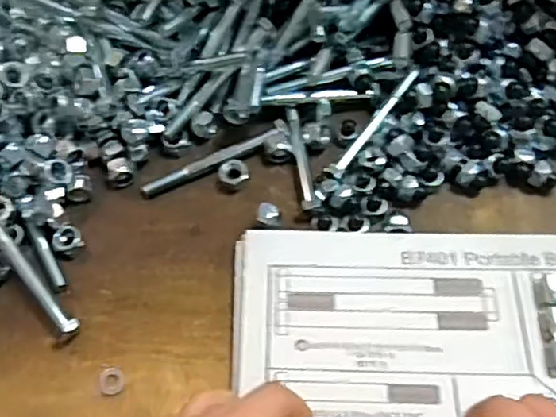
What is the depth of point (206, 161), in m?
0.418
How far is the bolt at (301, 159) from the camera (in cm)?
42.1
